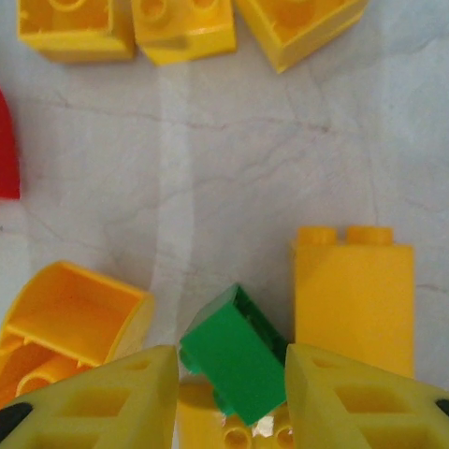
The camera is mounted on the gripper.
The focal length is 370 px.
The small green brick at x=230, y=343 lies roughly 1.0cm from the fingertips.
